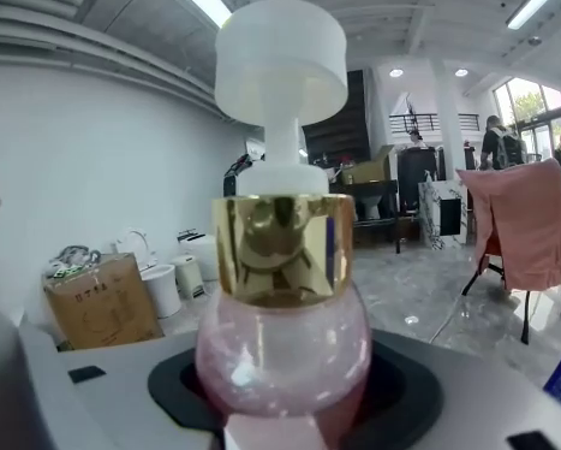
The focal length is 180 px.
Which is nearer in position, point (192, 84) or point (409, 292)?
point (409, 292)

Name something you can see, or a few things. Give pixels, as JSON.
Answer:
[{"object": "pink pump bottle", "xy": [279, 339]}]

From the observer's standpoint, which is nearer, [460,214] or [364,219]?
[460,214]

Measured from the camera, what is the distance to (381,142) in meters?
2.595

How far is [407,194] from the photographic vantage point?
2.286 m

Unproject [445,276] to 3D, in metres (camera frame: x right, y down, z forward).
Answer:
(1.407, 0.429, 1.159)

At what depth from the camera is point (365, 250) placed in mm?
2159

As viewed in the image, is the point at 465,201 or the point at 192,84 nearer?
the point at 465,201

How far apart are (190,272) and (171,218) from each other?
912 mm

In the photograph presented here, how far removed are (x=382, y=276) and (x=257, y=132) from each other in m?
4.579

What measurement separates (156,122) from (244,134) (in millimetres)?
2301

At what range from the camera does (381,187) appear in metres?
1.849

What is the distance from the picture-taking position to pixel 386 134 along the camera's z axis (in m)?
2.278

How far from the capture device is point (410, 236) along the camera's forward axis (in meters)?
2.176

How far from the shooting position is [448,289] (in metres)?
0.992

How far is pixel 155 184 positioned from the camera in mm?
1984

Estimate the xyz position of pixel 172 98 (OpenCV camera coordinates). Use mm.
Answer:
(-1601, -1848, 2177)

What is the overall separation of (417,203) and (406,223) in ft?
1.077
